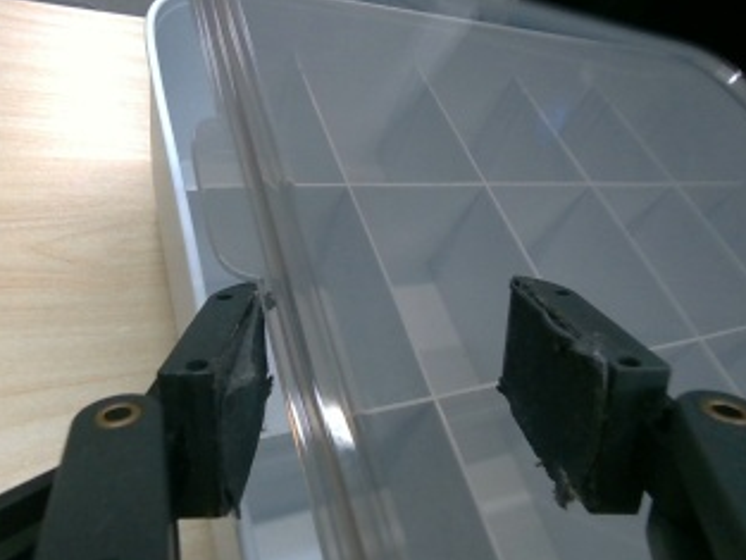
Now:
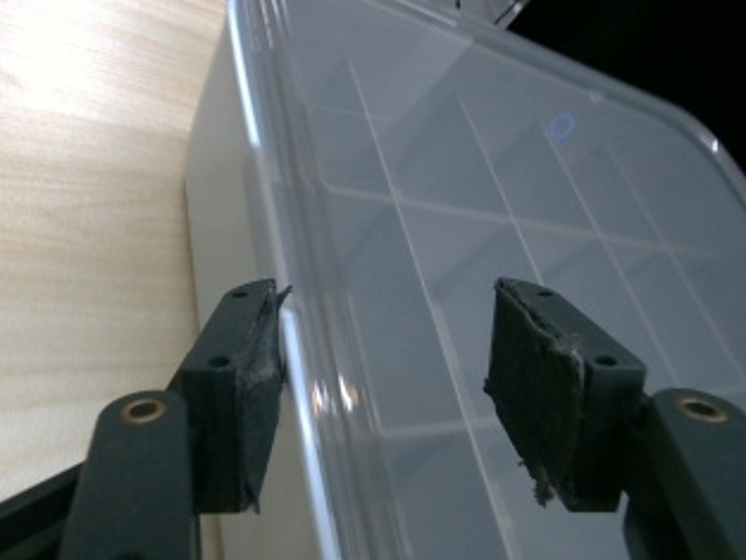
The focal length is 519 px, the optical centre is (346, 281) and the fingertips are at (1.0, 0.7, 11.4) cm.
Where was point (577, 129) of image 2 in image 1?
[563, 82]
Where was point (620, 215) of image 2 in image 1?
[621, 159]
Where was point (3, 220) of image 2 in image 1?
out of view
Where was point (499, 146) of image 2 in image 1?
[476, 113]
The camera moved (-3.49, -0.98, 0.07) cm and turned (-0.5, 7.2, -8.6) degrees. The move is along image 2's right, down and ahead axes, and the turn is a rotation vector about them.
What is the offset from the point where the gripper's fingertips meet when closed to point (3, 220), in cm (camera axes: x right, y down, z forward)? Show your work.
Match in image 1: out of view, so can't triangulate
Estimated depth ≈ 16.7 cm
Right of the camera = (x - centre x) * depth / focal length = (3 - 346) * 16.7 / 519 = -11.0 cm
Down from the camera = (y - centre y) * depth / focal length = (220 - 281) * 16.7 / 519 = -2.0 cm
From the fingertips = (right, down, depth) - fingertips = (-11.0, -2.0, 16.7) - (1.0, 0.7, 11.4) = (-12.0, -2.7, 5.3) cm
If I closed now, would that point be between the fingertips? no
